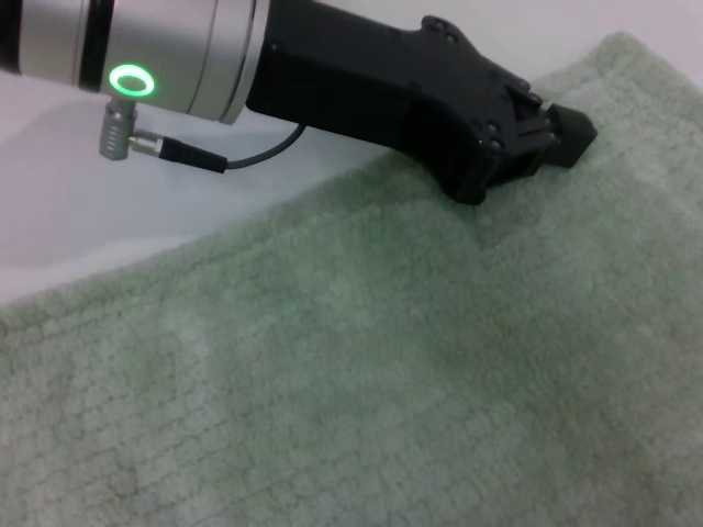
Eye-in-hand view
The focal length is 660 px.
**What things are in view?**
A robot arm with a gripper, a cable, a cloth and a white surface.

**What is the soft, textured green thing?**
A towel or cloth.

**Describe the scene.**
A silver and black robot arm reaches in from the upper left, with its gripper over a soft green cloth. The cloth lies on a white surface and fills most of the view. A glowing green ring and a short cable are visible on the arm.

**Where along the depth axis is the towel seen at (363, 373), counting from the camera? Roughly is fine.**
Judging by eye, the towel seen at (363, 373) is 9 inches from the camera.

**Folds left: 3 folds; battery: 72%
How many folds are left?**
There are 3 folds left.

